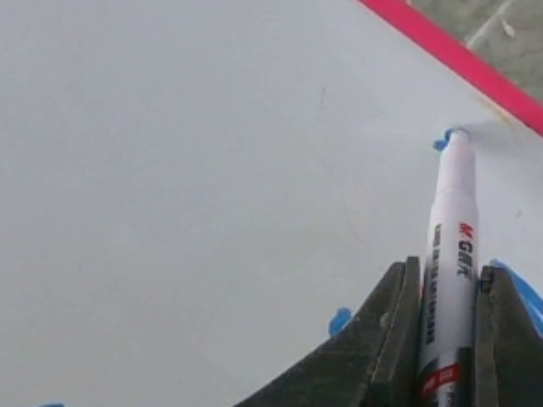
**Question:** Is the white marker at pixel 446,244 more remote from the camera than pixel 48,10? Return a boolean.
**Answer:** False

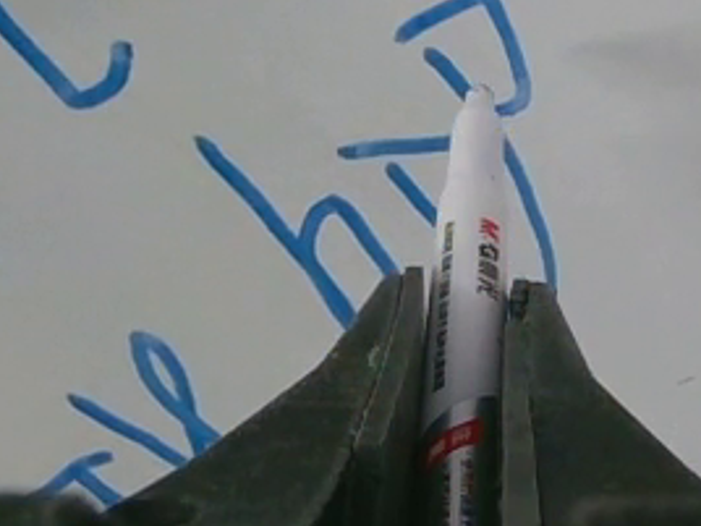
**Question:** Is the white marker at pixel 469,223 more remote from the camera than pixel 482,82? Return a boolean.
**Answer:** False

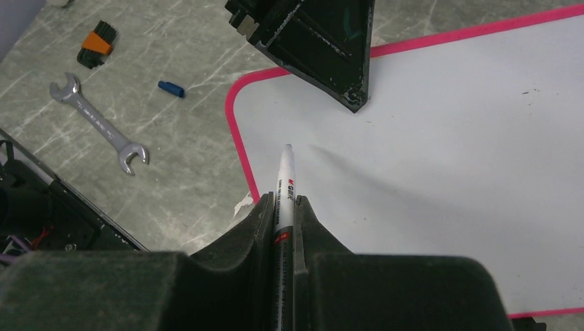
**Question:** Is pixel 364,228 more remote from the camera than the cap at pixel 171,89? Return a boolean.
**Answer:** False

